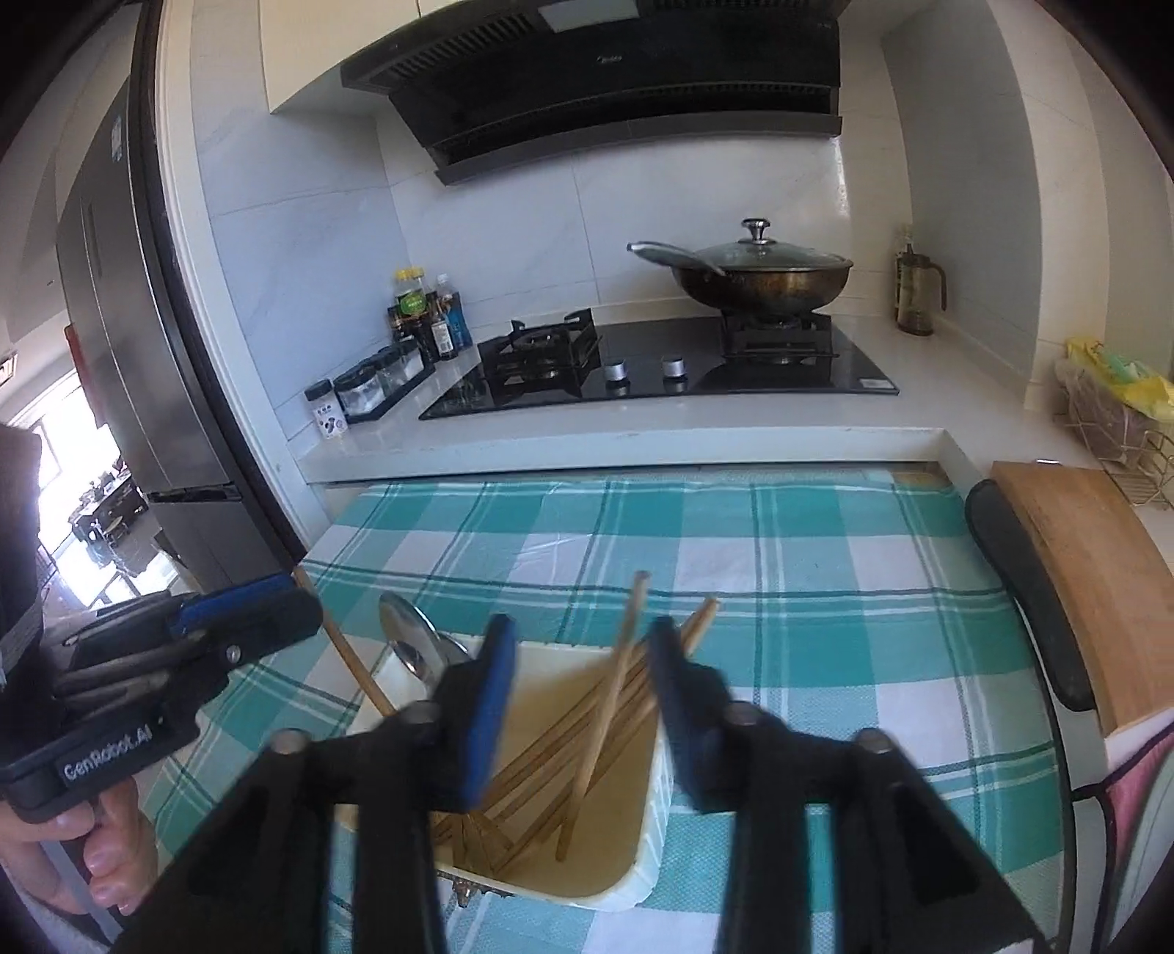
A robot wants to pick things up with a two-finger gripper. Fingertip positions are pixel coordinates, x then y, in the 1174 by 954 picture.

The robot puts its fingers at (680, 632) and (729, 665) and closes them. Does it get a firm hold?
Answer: Yes

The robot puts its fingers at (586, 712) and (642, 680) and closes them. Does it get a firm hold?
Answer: No

